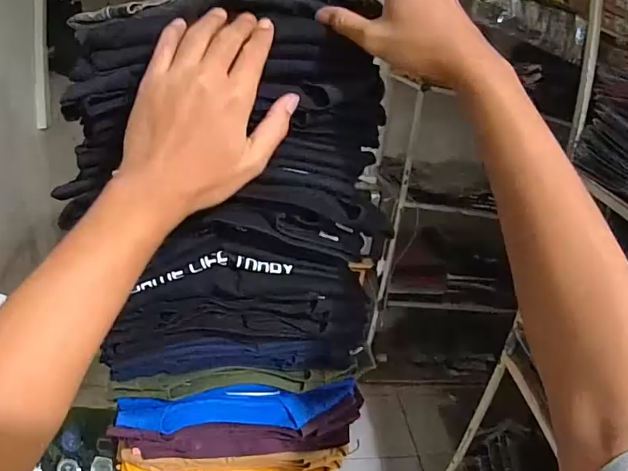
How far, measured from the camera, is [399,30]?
0.330 metres

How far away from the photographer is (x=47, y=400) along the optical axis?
0.753 feet

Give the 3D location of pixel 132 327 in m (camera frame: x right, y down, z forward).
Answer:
(-0.165, 0.082, 0.423)

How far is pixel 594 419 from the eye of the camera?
231mm

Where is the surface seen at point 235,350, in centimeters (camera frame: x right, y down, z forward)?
(-7.6, 11.2, 46.8)

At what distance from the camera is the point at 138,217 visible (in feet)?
0.958

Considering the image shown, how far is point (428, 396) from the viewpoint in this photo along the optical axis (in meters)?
2.368

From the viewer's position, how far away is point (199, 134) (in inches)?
12.11

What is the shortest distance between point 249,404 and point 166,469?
146 mm

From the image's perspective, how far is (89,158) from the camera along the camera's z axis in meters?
0.386

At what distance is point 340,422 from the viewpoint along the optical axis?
1.687 feet

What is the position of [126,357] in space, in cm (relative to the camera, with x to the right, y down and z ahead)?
(-18.0, 11.6, 44.0)

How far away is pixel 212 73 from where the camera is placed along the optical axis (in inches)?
12.28

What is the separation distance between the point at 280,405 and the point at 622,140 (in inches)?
30.68
